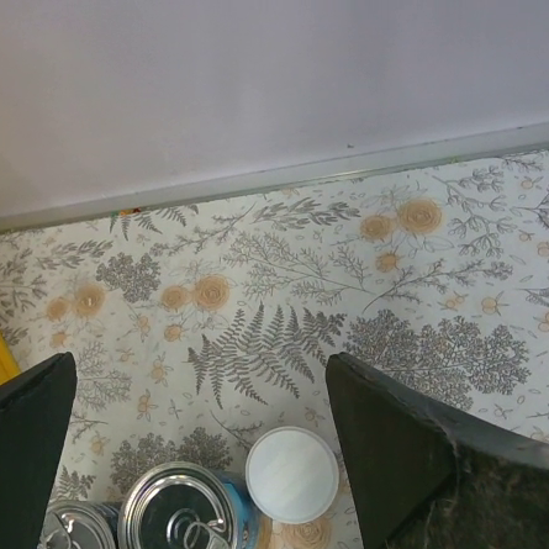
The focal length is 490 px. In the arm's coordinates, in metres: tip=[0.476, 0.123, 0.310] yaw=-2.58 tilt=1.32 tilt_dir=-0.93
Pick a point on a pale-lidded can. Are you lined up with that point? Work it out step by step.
Pale-lidded can: at (193, 531)
Going straight down, the gripper lands at: (307, 452)
Gap right in the image: about -0.076 m
Gap up in the image: about -0.051 m
Image right, in the arm's axes = (cos(yaw), sin(yaw)) = (cos(-2.58), sin(-2.58)) = (-0.846, -0.533)
Image up, in the arm's axes = (-sin(yaw), cos(yaw)) = (0.533, -0.846)
Move = gap right * image right + gap up * image up = -0.076 * (-0.846, -0.533) + (-0.051) * (0.533, -0.846) = (0.037, 0.084) m
New position = tip + move = (0.476, 0.123) + (0.037, 0.084) = (0.513, 0.207) m
Distance to move = sqrt(0.037^2 + 0.084^2) = 0.092 m
Lined up (within 0.02 m)? 0.092 >= 0.02, so no
